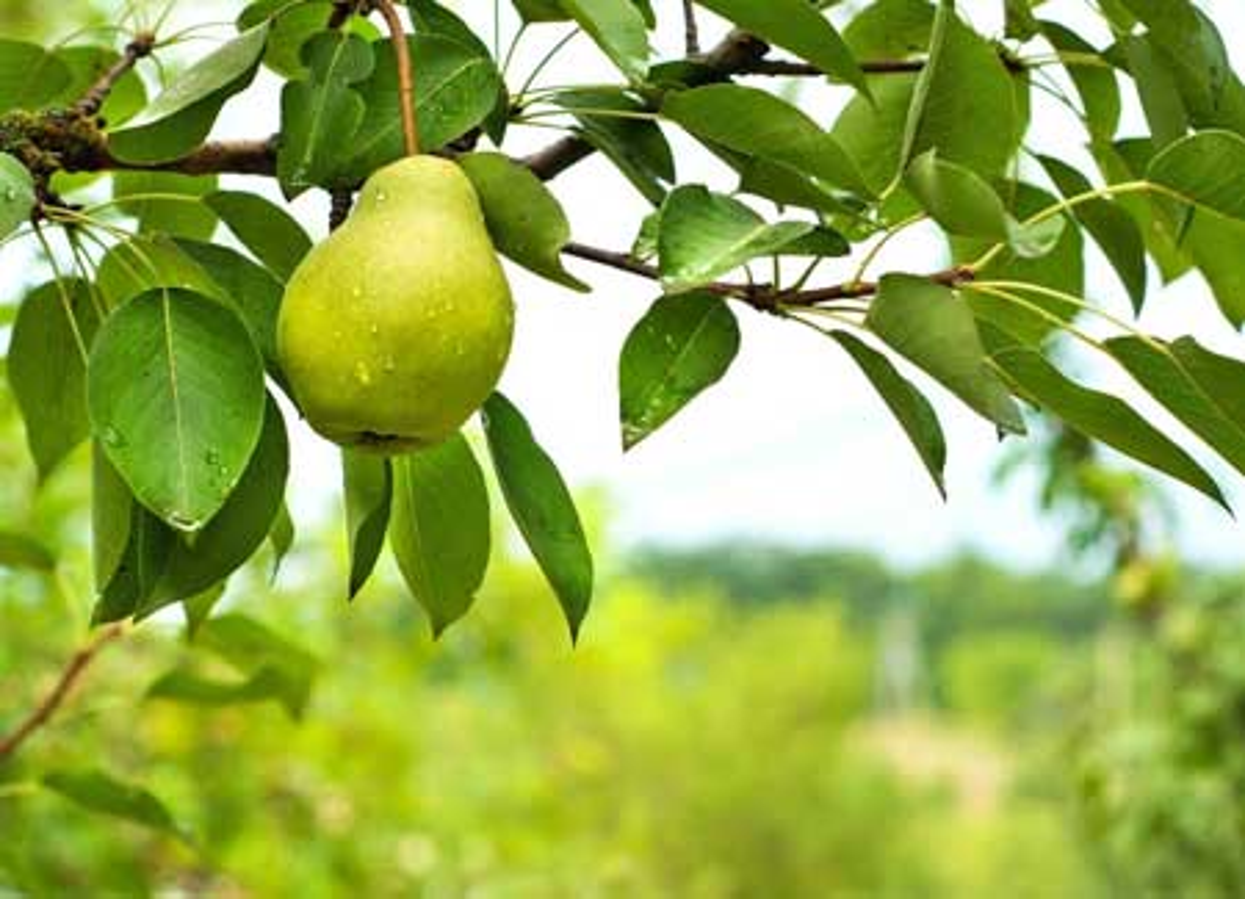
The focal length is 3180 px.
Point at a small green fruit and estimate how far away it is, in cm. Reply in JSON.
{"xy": [399, 313], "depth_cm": 88.4}
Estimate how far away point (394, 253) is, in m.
0.892
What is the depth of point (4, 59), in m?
1.051
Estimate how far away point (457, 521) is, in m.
1.037
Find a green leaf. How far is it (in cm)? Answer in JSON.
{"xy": [540, 507], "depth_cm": 98.6}
